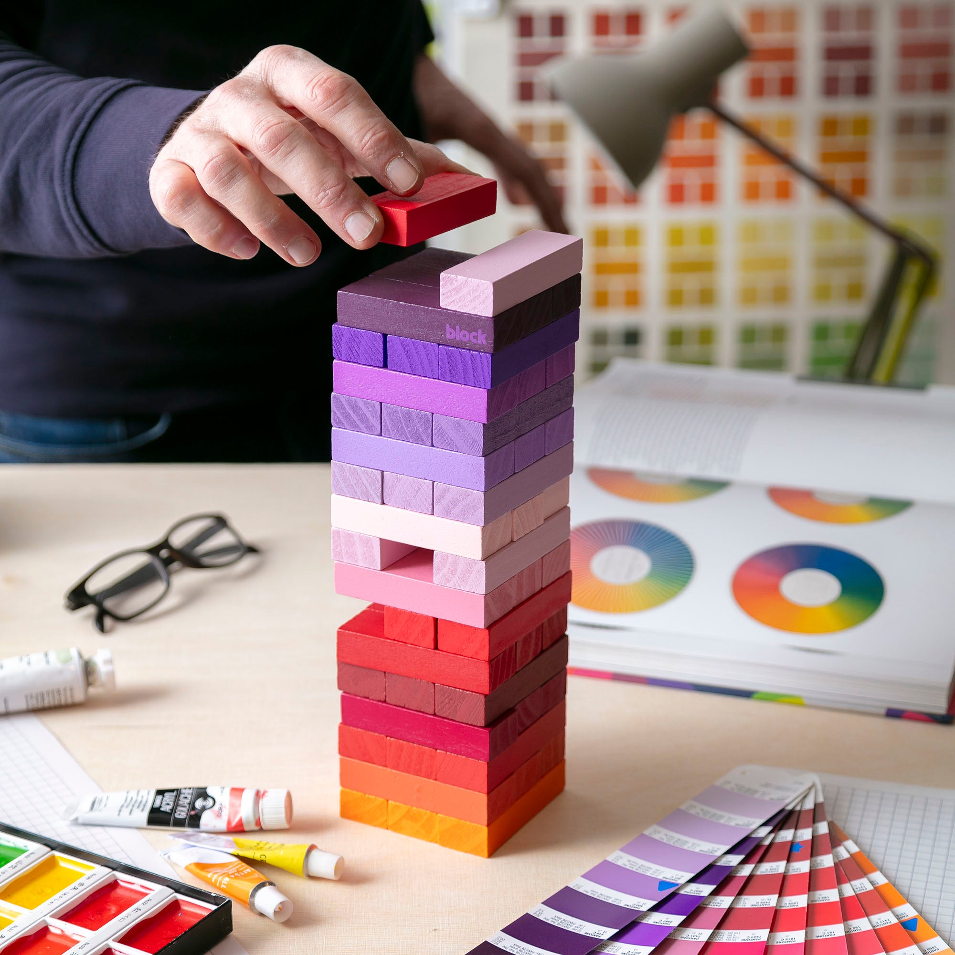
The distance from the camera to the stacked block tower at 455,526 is 77.6 cm.
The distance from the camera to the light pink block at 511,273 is 75.0 cm.
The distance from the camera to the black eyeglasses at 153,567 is 105.4 cm.
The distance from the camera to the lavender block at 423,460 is 77.4 cm.
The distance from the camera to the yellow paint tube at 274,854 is 80.4 cm.
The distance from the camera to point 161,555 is 106.8 cm.
